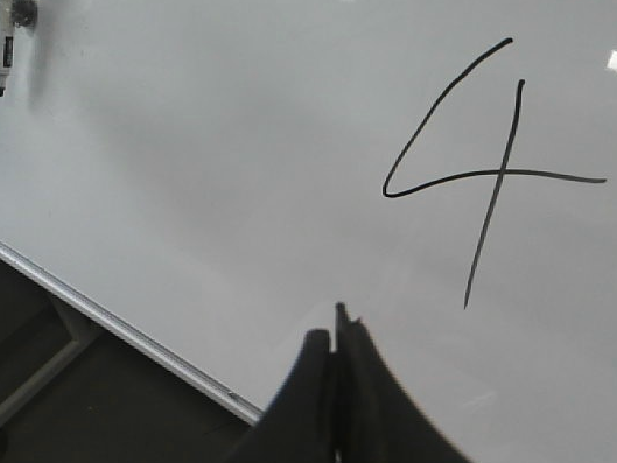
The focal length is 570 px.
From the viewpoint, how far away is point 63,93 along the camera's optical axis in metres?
0.533

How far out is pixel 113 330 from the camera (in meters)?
0.551

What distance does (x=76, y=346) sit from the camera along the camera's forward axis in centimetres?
129.3

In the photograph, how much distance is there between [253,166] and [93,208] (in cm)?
18.6

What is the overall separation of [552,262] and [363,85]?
0.548 feet

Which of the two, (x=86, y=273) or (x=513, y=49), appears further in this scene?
(x=86, y=273)

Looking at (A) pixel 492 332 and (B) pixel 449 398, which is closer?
(A) pixel 492 332

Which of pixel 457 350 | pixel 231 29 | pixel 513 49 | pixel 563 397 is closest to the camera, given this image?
pixel 513 49

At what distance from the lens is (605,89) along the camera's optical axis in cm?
31.4

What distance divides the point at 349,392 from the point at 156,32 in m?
0.442

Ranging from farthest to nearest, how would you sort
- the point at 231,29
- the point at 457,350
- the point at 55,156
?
1. the point at 55,156
2. the point at 231,29
3. the point at 457,350

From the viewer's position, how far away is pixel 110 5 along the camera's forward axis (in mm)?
486

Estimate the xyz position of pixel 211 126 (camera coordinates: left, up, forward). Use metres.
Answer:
(0.077, 0.084, 0.458)

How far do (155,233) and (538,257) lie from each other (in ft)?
1.041

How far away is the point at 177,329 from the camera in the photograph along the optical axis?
1.692ft

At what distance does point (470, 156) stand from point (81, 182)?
364 millimetres

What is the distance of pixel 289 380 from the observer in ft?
0.302

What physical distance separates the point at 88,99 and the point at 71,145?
4.9cm

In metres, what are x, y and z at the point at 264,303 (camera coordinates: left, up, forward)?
(0.035, -0.058, 0.464)

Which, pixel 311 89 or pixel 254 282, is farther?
pixel 254 282

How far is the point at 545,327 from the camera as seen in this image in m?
0.356

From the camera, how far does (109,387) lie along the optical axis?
127.7 centimetres

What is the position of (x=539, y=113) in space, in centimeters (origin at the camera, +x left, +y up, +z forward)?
(-13.6, 6.9, 33.4)
